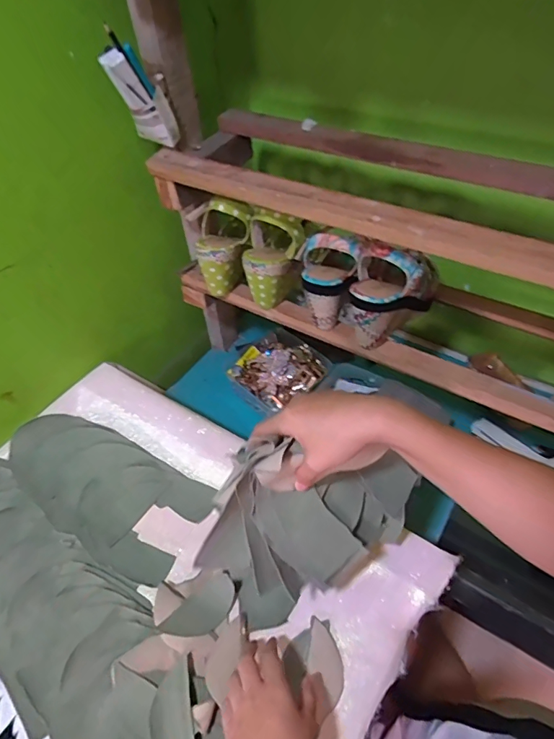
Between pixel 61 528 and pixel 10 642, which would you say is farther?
pixel 61 528

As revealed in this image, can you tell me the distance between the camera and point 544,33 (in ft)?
2.249

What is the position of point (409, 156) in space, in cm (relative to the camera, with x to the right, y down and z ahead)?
(17.2, -27.7, 59.4)

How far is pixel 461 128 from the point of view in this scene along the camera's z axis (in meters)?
0.708

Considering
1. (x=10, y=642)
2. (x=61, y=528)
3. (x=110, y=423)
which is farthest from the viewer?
(x=110, y=423)

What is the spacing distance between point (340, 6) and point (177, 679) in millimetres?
939

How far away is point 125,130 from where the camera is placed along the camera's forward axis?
66.5 cm

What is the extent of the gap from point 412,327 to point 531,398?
0.445m

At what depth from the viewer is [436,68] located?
96.7cm

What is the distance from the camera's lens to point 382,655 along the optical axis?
50.4 centimetres

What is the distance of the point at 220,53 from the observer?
76.9 centimetres

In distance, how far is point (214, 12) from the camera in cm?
72.3

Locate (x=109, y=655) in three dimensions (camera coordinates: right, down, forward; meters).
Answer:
(-0.182, 0.311, 0.496)

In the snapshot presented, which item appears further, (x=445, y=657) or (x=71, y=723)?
(x=445, y=657)

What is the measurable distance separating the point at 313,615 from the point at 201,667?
133mm

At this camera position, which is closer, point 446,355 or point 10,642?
point 10,642

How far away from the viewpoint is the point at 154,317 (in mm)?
883

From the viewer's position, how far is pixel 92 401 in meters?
0.727

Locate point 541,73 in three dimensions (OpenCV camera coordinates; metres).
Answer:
(0.461, -0.515, 0.795)

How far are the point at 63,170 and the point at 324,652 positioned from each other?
2.282 feet

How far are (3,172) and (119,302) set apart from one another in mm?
272

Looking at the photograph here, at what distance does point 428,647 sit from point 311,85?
4.002ft

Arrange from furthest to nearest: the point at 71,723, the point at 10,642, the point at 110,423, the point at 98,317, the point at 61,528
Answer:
the point at 98,317 → the point at 110,423 → the point at 61,528 → the point at 10,642 → the point at 71,723
